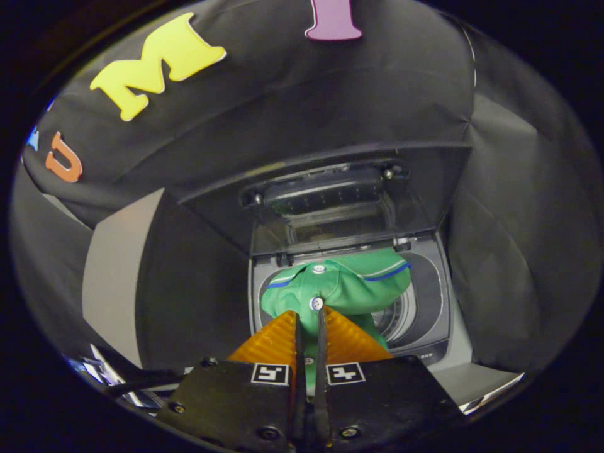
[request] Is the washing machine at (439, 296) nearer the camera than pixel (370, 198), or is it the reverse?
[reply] Pixel (370, 198).
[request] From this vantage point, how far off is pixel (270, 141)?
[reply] 63.0 cm.
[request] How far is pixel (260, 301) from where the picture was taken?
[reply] 37.8 cm.
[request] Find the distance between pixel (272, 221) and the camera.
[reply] 28.8 cm.
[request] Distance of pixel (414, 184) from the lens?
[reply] 21.8 cm.
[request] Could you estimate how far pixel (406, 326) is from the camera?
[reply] 28.0 cm.
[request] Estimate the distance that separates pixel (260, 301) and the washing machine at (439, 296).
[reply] 34.0 cm.
